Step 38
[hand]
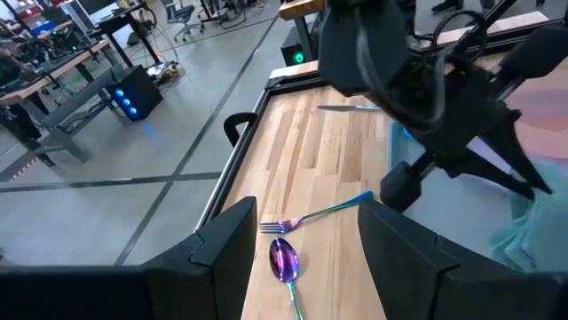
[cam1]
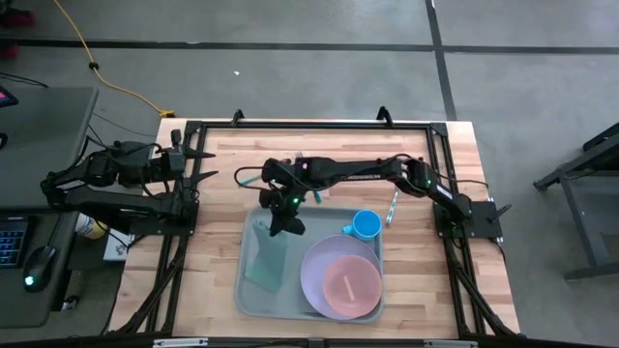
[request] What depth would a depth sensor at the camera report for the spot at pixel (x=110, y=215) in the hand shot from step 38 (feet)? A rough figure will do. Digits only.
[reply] 7
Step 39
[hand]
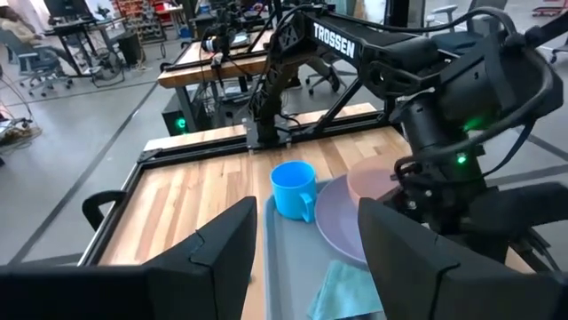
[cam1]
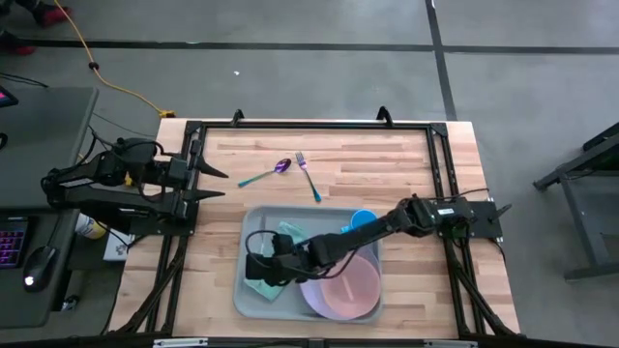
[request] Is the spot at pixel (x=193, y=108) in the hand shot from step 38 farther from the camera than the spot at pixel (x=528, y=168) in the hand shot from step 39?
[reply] yes
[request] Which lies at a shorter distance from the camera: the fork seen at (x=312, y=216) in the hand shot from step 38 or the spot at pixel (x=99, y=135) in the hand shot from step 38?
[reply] fork seen at (x=312, y=216) in the hand shot from step 38
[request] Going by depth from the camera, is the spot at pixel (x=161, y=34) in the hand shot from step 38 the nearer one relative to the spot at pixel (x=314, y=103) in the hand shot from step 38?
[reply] no
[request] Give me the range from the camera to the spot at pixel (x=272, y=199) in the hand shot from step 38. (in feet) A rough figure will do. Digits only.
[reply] 2
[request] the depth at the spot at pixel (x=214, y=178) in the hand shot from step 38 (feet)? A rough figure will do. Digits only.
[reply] 7
